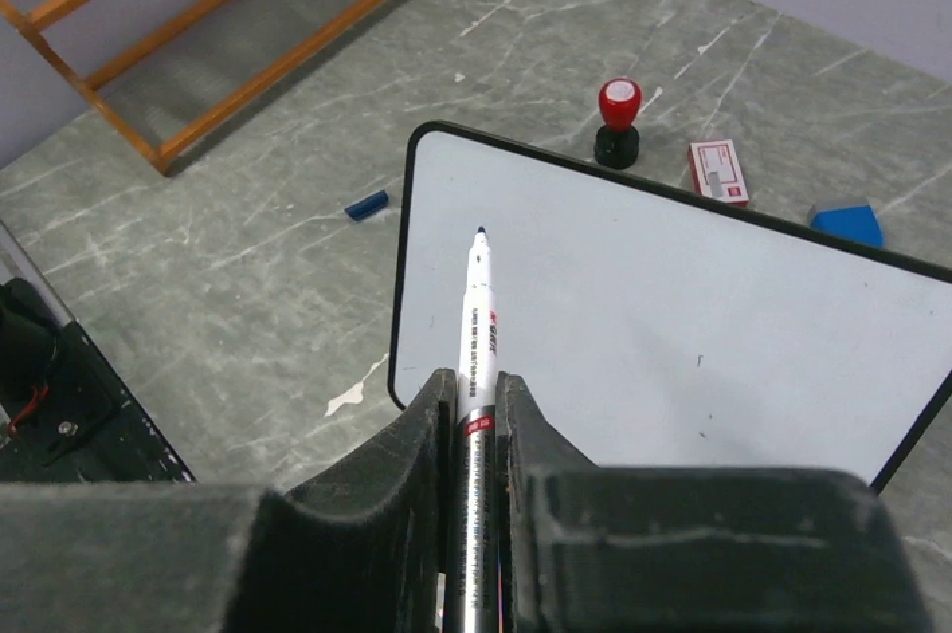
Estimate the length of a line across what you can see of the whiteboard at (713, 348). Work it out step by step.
Actual size ≈ 29.7 cm
Edge pixels: (399, 258), (934, 412)
Size in pixels = √((934 - 399)² + (412 - 258)²) = 557 px
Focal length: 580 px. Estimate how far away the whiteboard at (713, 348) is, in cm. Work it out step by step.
Depth = focal length · actual size / size in pixels = 580 · 29.7 / 557 = 30.9 cm
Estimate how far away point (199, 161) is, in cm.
60.4
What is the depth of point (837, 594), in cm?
3.1
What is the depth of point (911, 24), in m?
0.53
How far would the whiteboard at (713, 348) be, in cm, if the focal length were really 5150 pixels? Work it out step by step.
Depth = focal length · actual size / size in pixels = 5150 · 29.7 / 557 = 274.6 cm
